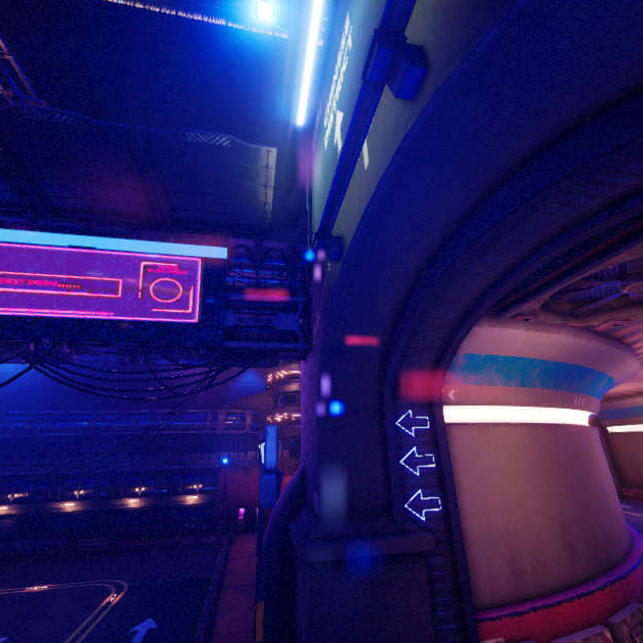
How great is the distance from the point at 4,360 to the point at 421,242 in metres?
15.1

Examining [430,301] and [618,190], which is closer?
[618,190]

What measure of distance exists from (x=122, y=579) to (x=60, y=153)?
75.5ft

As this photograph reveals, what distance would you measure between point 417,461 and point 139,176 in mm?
14215

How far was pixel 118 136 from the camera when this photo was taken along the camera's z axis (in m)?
9.77

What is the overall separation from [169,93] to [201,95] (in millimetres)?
6106

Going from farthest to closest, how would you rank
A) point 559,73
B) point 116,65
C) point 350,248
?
point 116,65 > point 350,248 > point 559,73

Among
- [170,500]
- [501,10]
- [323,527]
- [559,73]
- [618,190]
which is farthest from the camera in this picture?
[170,500]

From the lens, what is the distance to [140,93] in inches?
2454

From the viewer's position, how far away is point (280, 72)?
61803mm

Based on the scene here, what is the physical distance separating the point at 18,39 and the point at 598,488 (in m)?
93.4

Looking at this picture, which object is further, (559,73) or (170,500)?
(170,500)

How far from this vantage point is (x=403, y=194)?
7210 millimetres

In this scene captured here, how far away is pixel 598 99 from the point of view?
4662 millimetres

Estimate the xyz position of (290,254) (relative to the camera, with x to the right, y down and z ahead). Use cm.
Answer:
(-142, -312, 1513)

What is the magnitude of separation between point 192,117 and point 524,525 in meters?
76.9

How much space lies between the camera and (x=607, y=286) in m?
10.4

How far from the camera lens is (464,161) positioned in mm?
6293

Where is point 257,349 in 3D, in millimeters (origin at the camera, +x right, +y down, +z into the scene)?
(-2833, 1218, 14388)

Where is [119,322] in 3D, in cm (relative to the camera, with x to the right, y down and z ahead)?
(-772, 4, 1247)

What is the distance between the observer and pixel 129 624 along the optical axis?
1434 centimetres

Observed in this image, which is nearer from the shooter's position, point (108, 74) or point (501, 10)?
point (501, 10)

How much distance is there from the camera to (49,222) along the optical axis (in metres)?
12.5
